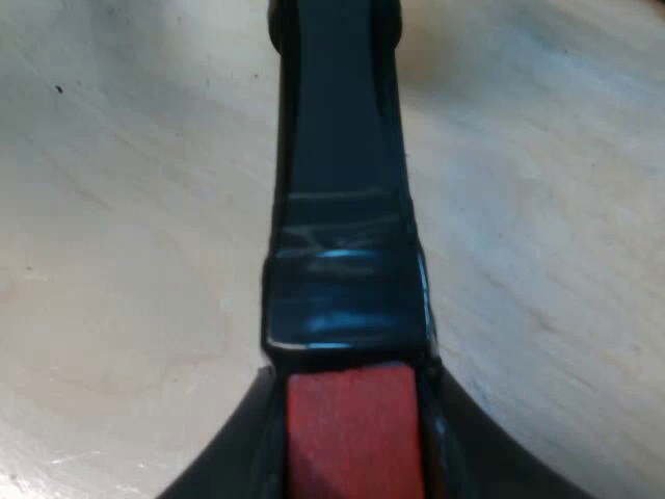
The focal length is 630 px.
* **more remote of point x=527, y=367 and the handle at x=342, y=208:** point x=527, y=367
